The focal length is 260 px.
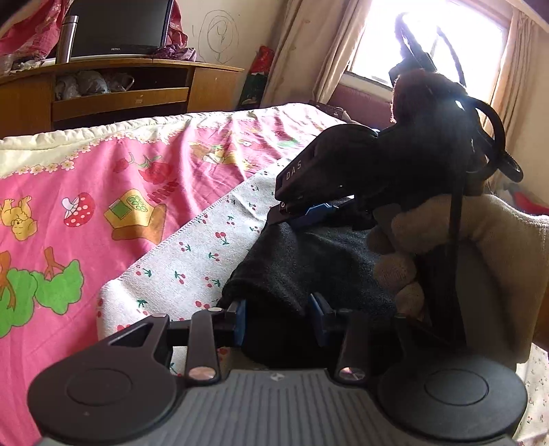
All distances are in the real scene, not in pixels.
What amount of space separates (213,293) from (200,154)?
0.274 meters

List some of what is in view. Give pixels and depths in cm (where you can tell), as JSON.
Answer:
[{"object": "bright window", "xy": [429, 38]}, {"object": "pink cartoon quilt", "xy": [85, 206], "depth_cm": 21.3}, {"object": "black pants", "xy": [309, 268], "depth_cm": 16.6}, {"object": "cherry-print sheet", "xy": [192, 253], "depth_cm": 20.4}, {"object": "wooden TV stand", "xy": [120, 92], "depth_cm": 65.6}]

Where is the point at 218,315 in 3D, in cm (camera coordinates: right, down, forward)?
(-2.4, 3.2, 10.1)

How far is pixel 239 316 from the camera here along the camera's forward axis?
0.109 metres

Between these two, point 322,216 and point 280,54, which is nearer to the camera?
point 322,216

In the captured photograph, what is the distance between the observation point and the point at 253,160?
1.355 feet

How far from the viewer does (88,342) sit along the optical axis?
0.396ft

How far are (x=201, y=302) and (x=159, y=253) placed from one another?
4.9 centimetres

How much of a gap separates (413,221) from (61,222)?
284 millimetres

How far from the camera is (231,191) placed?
0.300 meters

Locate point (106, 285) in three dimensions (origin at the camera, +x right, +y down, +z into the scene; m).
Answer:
(-0.105, 0.029, 0.130)

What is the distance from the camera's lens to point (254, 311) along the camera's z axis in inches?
5.31

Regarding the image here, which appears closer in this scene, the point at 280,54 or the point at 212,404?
the point at 212,404

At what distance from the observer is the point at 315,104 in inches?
68.05

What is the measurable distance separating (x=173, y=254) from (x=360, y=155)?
149mm

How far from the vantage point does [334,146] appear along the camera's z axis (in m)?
0.123

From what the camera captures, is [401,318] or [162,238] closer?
[401,318]

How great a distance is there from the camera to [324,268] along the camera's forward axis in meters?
0.170
